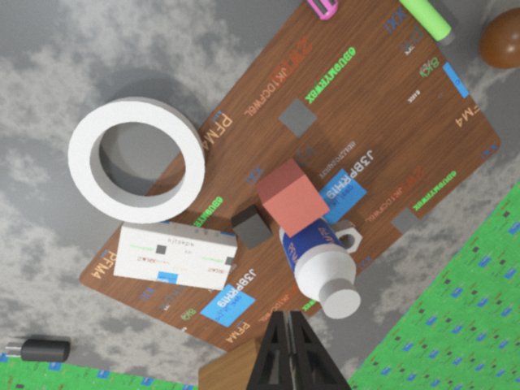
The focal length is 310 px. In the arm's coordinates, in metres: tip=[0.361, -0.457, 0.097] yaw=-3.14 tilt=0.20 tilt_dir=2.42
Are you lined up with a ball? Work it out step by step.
Ball: pixel (502, 41)
Going straight down, the gripper lands at: (243, 175)
Offset right in the picture ≈ 0.207 m
Offset up in the picture ≈ 0.118 m
Picture right, in the arm's axes = (cos(yaw), sin(yaw)) = (cos(-3.14), sin(-3.14)) = (-1.000, -0.002)
Picture up, in the arm's axes = (-sin(yaw), cos(yaw)) = (0.002, -1.000)
Move = offset right · picture right + offset up · picture up = 0.207 · (-1.000, -0.002) + 0.118 · (0.002, -1.000) = (-0.207, -0.118) m
New position = tip + move = (0.361, -0.457) + (-0.207, -0.118) = (0.154, -0.575) m
Distance to move = √((-0.207)² + (-0.118)²) = 0.238 m
Lined up (within 0.02 m)? 0.238 ≥ 0.02, so no
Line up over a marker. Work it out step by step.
Marker: pixel (431, 20)
Going straight down, the gripper lands at: (243, 175)
Offset right in the picture ≈ 0.156 m
Offset up in the picture ≈ 0.133 m
Picture right, in the arm's axes = (cos(yaw), sin(yaw)) = (cos(-3.14), sin(-3.14)) = (-1.000, -0.002)
Picture up, in the arm's axes = (-sin(yaw), cos(yaw)) = (0.002, -1.000)
Move = offset right · picture right + offset up · picture up = 0.156 · (-1.000, -0.002) + 0.133 · (0.002, -1.000) = (-0.156, -0.133) m
New position = tip + move = (0.361, -0.457) + (-0.156, -0.133) = (0.205, -0.590) m
Distance to move = √((-0.156)² + (-0.133)²) = 0.205 m
Already lined up (within 0.02 m)? 0.205 ≥ 0.02, so no
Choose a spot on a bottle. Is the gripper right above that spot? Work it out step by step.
Bottle: pixel (322, 268)
Going straight down, the gripper lands at: (243, 175)
Offset right in the picture ≈ 0.055 m
Offset up in the picture ≈ -0.051 m
Picture right, in the arm's axes = (cos(yaw), sin(yaw)) = (cos(-3.14), sin(-3.14)) = (-1.000, -0.002)
Picture up, in the arm's axes = (-sin(yaw), cos(yaw)) = (0.002, -1.000)
Move = offset right · picture right + offset up · picture up = 0.055 · (-1.000, -0.002) + (-0.051) · (0.002, -1.000) = (-0.055, 0.051) m
New position = tip + move = (0.361, -0.457) + (-0.055, 0.051) = (0.306, -0.406) m
Distance to move = √((-0.055)² + 0.051²) = 0.075 m
Lined up (within 0.02 m)? 0.075 ≥ 0.02, so no
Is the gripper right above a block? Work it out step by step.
Block: pixel (291, 197)
Going straight down, the gripper lands at: (243, 175)
Offset right in the picture ≈ 0.036 m
Offset up in the picture ≈ -0.006 m
Picture right, in the arm's axes = (cos(yaw), sin(yaw)) = (cos(-3.14), sin(-3.14)) = (-1.000, -0.002)
Picture up, in the arm's axes = (-sin(yaw), cos(yaw)) = (0.002, -1.000)
Move = offset right · picture right + offset up · picture up = 0.036 · (-1.000, -0.002) + (-0.006) · (0.002, -1.000) = (-0.036, 0.006) m
New position = tip + move = (0.361, -0.457) + (-0.036, 0.006) = (0.325, -0.451) m
Distance to move = √((-0.036)² + 0.006²) = 0.036 m
Lined up (within 0.02 m)? 0.036 ≥ 0.02, so no
